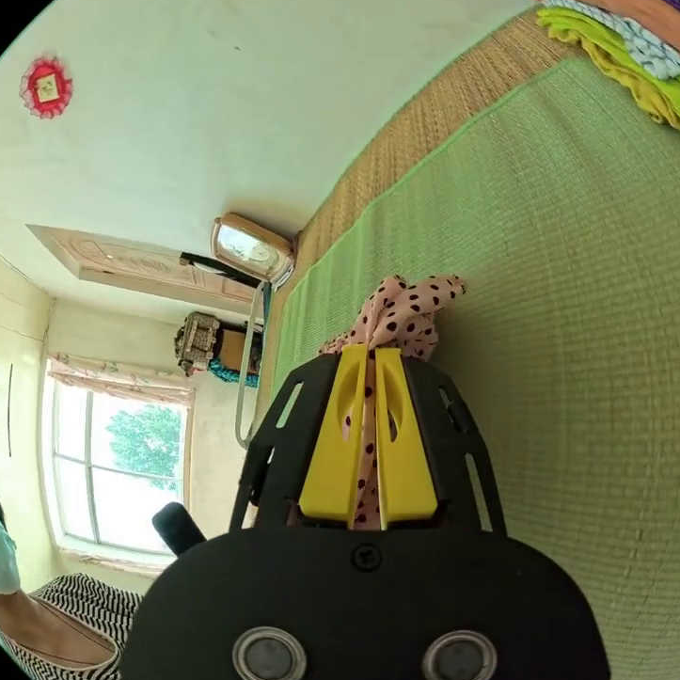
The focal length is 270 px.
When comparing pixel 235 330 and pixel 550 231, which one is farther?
pixel 235 330

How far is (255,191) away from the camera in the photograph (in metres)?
0.809

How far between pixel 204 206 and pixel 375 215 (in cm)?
78.0

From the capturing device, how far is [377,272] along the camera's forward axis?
17.02 inches

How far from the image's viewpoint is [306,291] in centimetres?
79.0

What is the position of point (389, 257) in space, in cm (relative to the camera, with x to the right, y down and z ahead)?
(7.7, -13.3, 40.6)

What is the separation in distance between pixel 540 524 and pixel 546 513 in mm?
10

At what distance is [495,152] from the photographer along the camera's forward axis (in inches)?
9.23

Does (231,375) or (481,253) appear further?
(231,375)

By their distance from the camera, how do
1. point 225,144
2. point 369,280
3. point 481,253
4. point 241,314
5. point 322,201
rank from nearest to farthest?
point 481,253 → point 369,280 → point 225,144 → point 322,201 → point 241,314

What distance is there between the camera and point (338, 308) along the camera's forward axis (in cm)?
55.8

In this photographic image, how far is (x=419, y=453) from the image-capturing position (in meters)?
0.069

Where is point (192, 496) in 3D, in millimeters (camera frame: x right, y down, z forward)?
(-1917, 1911, 2712)

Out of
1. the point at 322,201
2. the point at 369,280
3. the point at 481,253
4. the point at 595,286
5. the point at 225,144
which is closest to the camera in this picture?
the point at 595,286

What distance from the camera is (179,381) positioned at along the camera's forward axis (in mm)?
2778

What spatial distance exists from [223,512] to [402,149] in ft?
12.732

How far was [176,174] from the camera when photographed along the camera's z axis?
0.712 m

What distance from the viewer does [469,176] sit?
27.1cm

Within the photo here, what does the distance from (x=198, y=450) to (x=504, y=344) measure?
11.464ft

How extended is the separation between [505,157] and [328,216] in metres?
0.592

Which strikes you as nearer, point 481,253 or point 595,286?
point 595,286

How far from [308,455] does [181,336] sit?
2904 mm

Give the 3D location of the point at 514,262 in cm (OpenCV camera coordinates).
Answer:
(15.9, -7.4, 20.5)
